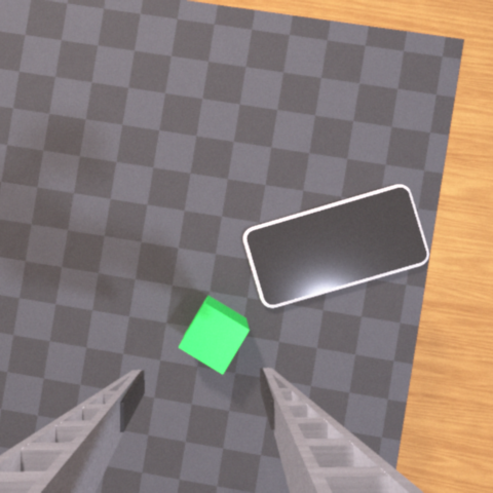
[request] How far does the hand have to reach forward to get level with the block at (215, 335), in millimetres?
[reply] 81 millimetres
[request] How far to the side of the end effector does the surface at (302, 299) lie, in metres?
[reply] 0.079 metres right
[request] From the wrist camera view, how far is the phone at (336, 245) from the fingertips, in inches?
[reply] 6.6 inches
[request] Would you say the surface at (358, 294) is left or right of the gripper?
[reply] right
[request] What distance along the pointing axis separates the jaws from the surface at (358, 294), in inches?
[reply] 4.6 inches
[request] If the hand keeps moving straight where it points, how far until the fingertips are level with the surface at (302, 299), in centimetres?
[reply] 11.1 centimetres
